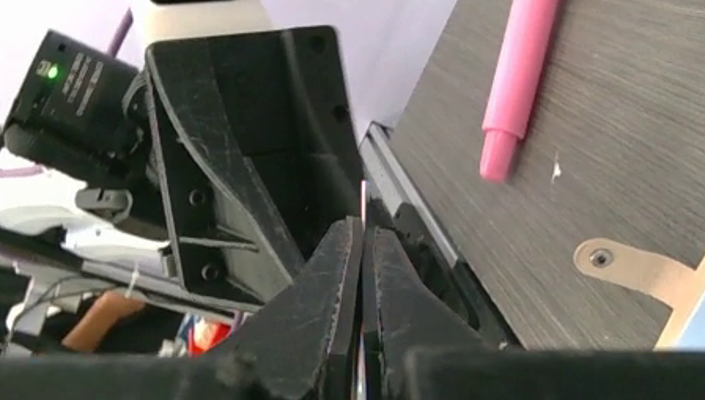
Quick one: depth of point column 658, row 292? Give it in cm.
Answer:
Close to 32.8cm.
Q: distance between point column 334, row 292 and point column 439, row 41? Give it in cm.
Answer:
They're about 65.0cm apart.
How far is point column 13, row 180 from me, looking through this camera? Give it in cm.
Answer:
The depth is 51.2cm.
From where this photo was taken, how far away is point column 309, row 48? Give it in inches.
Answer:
10.8in or so.
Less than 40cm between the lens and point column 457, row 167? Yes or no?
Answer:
No
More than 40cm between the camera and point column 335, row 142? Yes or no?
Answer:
No
